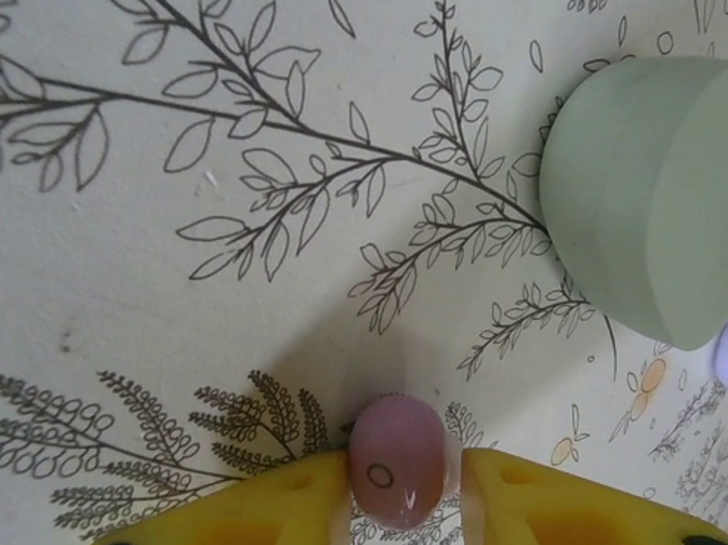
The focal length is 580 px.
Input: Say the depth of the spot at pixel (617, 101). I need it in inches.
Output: 3 inches.
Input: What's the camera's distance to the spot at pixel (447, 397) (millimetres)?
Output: 107 millimetres.
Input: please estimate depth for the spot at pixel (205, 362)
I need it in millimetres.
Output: 74 millimetres.
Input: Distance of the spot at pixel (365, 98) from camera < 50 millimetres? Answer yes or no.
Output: No.
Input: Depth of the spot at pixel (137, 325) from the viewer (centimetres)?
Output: 7 centimetres.
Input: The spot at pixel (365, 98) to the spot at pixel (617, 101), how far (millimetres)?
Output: 41 millimetres.
